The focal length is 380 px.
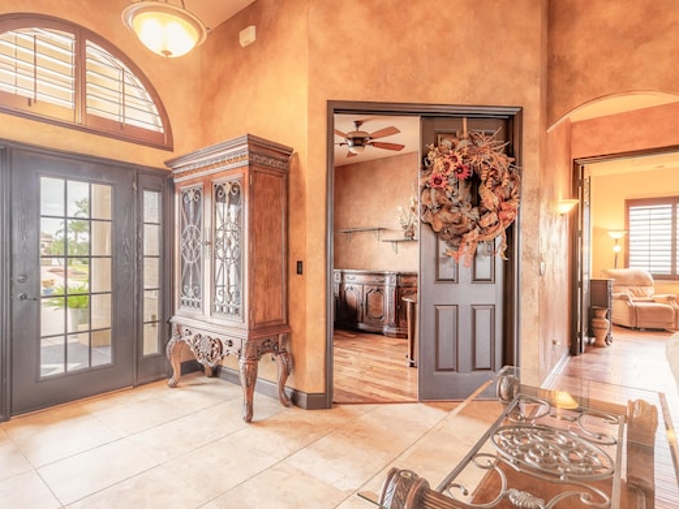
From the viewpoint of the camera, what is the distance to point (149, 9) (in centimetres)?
205

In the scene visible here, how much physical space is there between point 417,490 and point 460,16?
11.8ft

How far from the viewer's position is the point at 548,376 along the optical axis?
243 cm

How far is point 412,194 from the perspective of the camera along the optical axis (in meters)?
6.68

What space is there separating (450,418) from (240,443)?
59.2 inches

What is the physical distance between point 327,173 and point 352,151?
213 centimetres

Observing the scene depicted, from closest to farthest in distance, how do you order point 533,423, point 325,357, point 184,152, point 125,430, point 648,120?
1. point 533,423
2. point 125,430
3. point 325,357
4. point 184,152
5. point 648,120

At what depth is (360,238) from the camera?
288 inches

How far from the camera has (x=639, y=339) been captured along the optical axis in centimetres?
653

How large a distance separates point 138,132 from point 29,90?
893 millimetres

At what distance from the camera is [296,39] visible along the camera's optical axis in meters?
3.26

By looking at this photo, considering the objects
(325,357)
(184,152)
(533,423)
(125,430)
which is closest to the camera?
(533,423)

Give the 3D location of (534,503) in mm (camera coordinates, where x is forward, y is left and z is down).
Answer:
(1327, -650, 837)

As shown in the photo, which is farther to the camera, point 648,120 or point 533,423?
point 648,120

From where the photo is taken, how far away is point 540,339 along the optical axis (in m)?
3.49

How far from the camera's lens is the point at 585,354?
5409 mm

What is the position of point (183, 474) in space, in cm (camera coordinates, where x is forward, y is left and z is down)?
(213, 91, 128)

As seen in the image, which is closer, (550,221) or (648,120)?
(550,221)

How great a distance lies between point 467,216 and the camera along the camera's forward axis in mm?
3350

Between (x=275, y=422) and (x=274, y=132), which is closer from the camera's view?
(x=275, y=422)

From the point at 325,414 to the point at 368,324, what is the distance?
338 cm

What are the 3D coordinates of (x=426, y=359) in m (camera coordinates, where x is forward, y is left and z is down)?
(3.42, -0.76, 0.93)

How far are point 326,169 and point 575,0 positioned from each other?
108 inches
